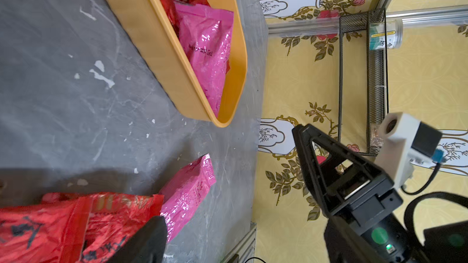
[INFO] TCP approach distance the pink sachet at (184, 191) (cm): 11
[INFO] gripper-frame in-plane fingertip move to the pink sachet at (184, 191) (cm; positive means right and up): -7, -10
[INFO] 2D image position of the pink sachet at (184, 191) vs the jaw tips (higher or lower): higher
